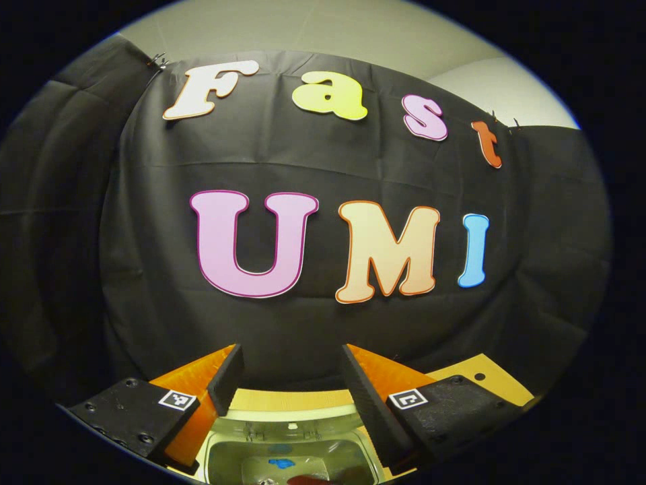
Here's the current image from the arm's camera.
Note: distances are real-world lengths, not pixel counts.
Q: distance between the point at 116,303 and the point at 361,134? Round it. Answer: about 92 centimetres
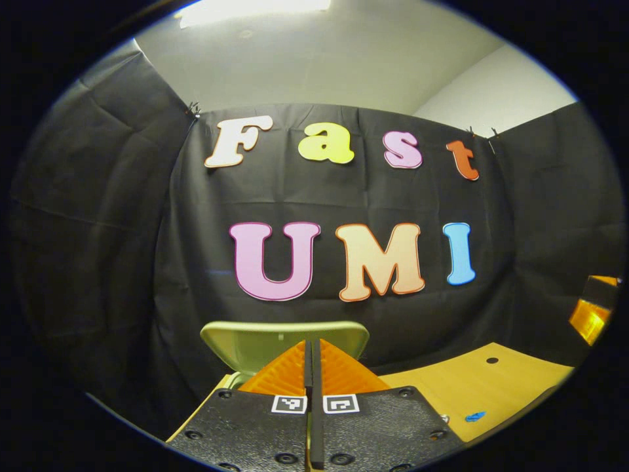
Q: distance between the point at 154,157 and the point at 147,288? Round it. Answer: about 54 centimetres
